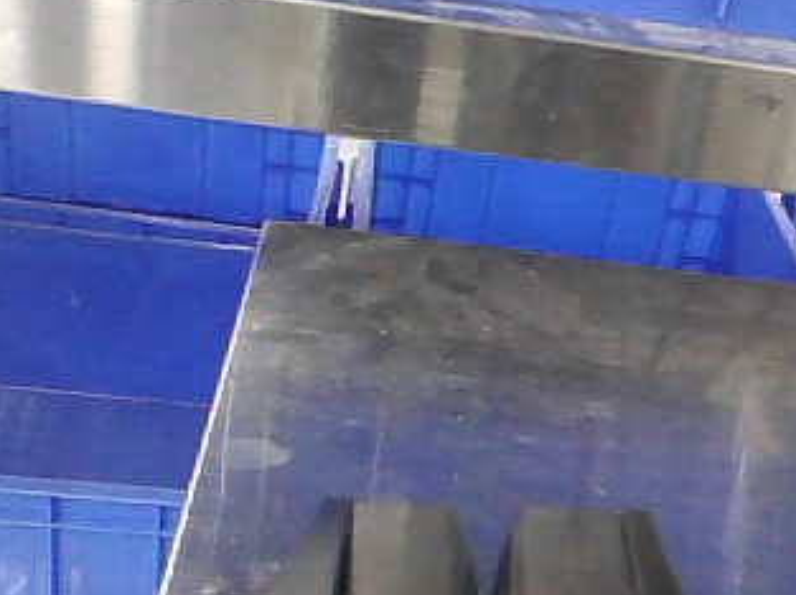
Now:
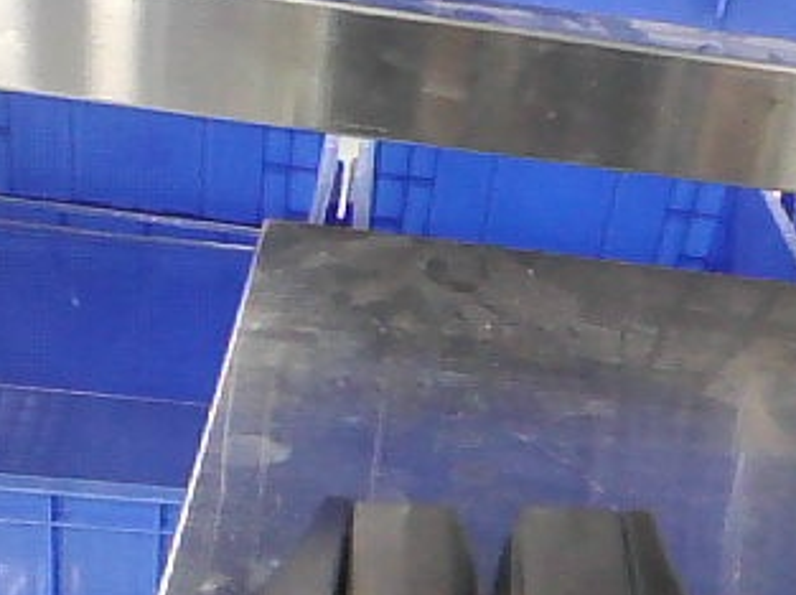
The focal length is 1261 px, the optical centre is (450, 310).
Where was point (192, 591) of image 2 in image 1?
[192, 594]
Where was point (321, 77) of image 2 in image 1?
[321, 78]
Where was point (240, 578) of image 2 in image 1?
[240, 581]
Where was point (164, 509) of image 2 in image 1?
[163, 511]
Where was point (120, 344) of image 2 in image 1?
[120, 345]
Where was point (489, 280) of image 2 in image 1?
[490, 282]
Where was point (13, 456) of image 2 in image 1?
[13, 457]
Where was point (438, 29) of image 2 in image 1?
[438, 29]
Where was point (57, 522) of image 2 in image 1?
[56, 523]
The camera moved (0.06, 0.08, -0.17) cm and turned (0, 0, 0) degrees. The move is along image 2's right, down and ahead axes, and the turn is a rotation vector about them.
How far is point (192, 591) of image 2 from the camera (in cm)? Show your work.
Match in image 1: (192, 594)
Lens distortion: small
Corrected for the turn = (192, 594) rotated by (0, 0, 0) degrees = (192, 594)
Shift in y = 594 - 591 = 3 px, too small to triangulate
Depth ≈ 38.0 cm
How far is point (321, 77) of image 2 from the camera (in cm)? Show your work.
Match in image 1: (321, 78)
Lens distortion: small
Corrected for the turn = (321, 78) rotated by (0, 0, 0) degrees = (321, 78)
Shift in y = 78 - 77 = 1 px, too small to triangulate
Depth ≈ 54.4 cm
